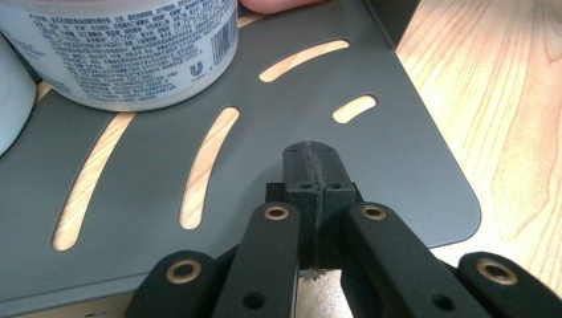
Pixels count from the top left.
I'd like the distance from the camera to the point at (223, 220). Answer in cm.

10.3 cm

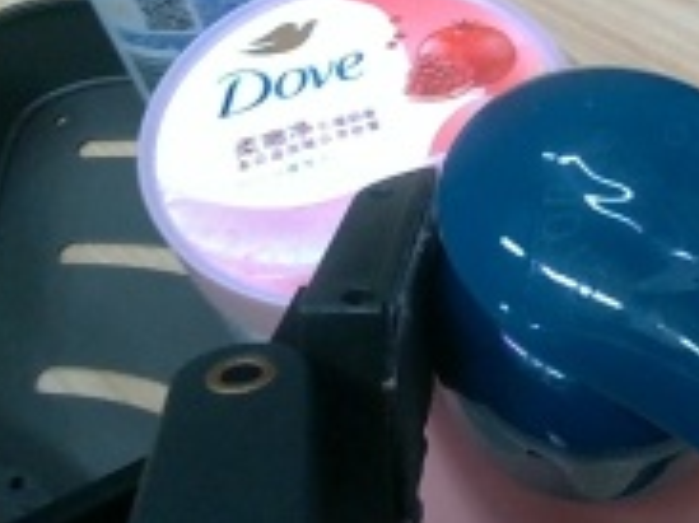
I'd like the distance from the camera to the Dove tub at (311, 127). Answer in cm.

18.3 cm

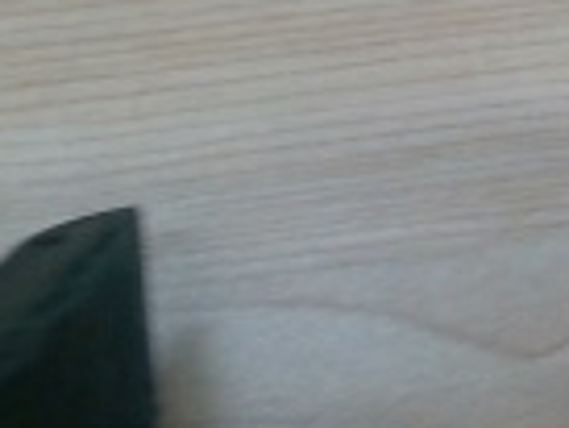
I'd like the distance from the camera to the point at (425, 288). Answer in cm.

10.5 cm

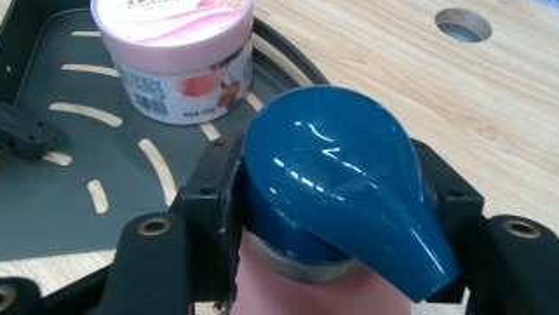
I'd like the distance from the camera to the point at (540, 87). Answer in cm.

29.6 cm

